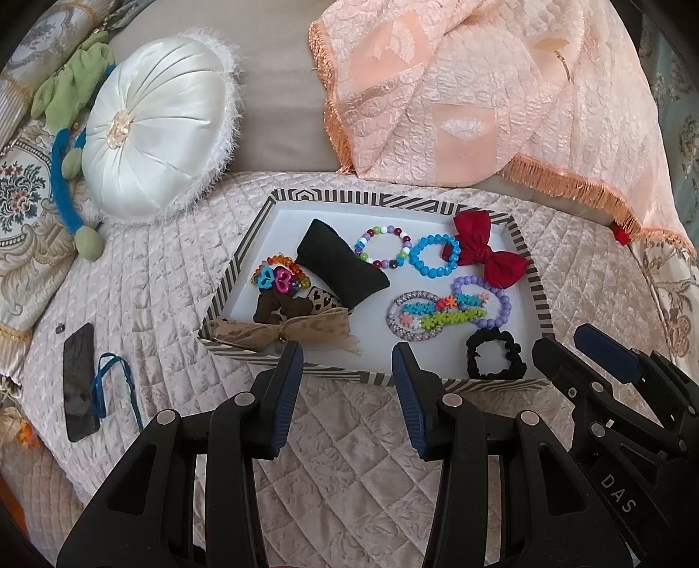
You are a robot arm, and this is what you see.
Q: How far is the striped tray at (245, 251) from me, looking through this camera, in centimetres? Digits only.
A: 28.6
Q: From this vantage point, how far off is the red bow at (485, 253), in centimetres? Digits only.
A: 27.8
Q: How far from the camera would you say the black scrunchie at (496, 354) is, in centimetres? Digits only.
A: 22.7
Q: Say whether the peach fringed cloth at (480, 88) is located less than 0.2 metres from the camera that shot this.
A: No
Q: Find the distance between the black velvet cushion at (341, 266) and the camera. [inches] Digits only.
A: 10.0
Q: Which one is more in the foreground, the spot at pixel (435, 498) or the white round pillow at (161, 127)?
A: spot at pixel (435, 498)
